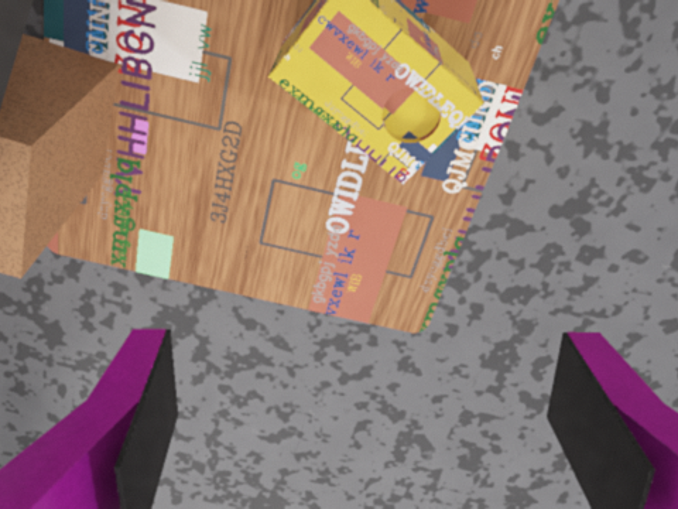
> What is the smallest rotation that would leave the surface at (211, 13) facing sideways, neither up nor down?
90°
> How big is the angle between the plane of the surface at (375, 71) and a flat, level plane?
0°
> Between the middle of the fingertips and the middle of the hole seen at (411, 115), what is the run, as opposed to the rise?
1.7cm
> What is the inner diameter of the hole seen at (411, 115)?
2.2cm
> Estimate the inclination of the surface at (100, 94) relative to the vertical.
0°
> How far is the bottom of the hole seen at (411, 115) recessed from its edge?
0.4cm
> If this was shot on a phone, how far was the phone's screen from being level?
33°
